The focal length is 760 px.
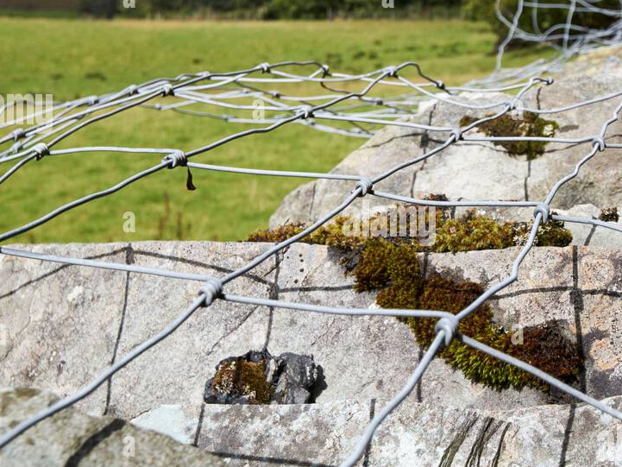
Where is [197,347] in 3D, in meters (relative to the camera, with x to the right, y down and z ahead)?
(-0.35, 0.35, 2.36)

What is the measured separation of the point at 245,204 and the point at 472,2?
19044 millimetres

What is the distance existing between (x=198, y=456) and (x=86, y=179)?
8.99m

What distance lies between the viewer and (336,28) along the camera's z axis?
1392 inches

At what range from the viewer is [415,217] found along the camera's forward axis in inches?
111

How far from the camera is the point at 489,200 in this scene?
2906mm

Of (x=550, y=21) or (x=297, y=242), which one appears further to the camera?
(x=550, y=21)

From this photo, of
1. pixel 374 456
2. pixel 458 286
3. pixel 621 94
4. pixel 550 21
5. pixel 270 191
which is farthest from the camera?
pixel 550 21

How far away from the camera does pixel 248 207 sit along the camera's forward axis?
800 centimetres

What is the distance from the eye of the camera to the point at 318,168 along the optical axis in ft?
27.6

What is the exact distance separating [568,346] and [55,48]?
95.8 ft

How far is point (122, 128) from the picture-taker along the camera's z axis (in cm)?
1306

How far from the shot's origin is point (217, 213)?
7804 mm

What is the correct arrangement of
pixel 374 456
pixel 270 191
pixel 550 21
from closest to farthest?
pixel 374 456
pixel 270 191
pixel 550 21

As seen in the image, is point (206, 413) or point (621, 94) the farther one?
point (621, 94)

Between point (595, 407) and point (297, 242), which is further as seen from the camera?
point (297, 242)

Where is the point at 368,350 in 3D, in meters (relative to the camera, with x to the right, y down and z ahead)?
(0.17, 0.35, 2.23)

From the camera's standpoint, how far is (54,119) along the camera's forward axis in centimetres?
366

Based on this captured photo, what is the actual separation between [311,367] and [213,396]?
287 millimetres

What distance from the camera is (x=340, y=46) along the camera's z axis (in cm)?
2534

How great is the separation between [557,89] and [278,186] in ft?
17.5

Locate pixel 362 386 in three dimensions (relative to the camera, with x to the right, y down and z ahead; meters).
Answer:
(0.15, 0.44, 2.18)

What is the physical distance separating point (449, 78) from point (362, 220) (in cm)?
1387
